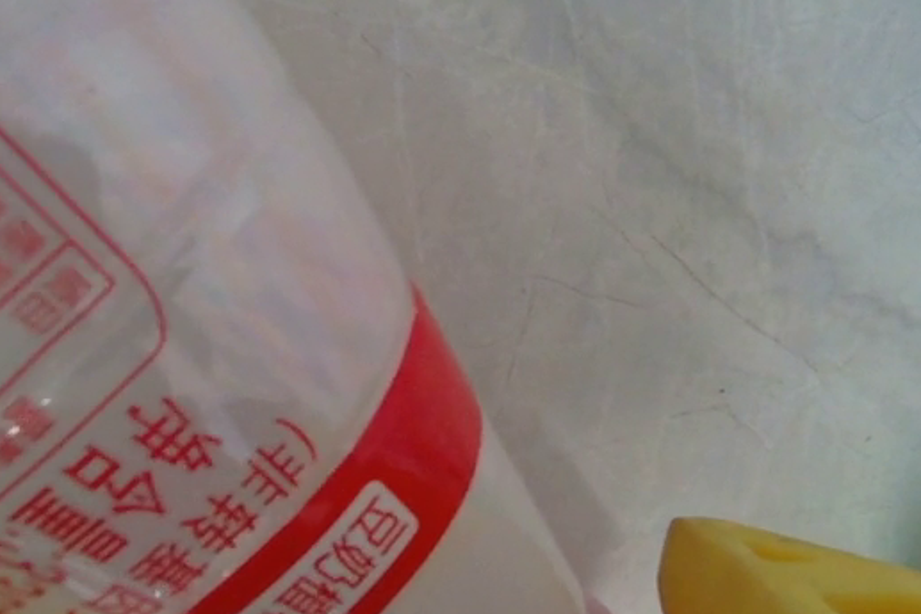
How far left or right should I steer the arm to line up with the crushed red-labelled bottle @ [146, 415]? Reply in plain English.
The left/right displacement of the crushed red-labelled bottle @ [146, 415] relative to the tool tip is 0.7 inches to the left.
